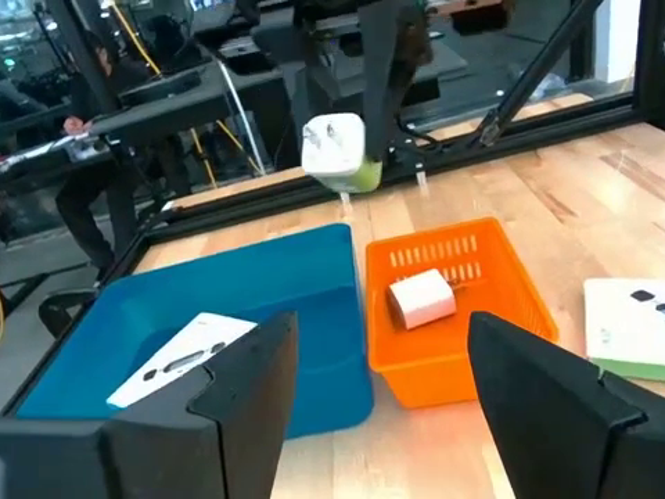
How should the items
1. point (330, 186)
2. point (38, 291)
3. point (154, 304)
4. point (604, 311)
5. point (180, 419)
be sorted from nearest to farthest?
point (180, 419) → point (330, 186) → point (604, 311) → point (154, 304) → point (38, 291)

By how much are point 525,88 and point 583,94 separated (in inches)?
6.59

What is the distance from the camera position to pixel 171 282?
44.5 cm

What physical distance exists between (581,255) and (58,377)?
44.6 cm

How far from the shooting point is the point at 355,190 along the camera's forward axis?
0.837 ft

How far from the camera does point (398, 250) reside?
0.395 meters

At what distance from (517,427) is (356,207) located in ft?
1.721

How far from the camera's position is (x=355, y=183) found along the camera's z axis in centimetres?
24.7

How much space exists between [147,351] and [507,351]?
0.426 meters

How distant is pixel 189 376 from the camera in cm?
7.1

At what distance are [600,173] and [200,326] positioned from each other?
46.3 cm

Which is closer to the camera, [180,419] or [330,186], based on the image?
[180,419]

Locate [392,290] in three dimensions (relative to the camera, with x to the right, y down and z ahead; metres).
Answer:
(0.050, 0.034, 0.377)

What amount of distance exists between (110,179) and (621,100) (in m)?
2.265

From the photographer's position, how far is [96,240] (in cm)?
225.6

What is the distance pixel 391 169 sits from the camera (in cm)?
61.8

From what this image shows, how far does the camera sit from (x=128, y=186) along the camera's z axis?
2344 millimetres

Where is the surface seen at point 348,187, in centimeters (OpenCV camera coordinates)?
(0.9, -3.4, 25.2)

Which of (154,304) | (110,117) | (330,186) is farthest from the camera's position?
(110,117)

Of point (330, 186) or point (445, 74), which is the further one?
point (445, 74)

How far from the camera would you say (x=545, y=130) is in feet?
1.969

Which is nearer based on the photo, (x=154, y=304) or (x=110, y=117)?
(x=154, y=304)

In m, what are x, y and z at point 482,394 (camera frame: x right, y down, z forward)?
(0.032, 0.031, 0.095)
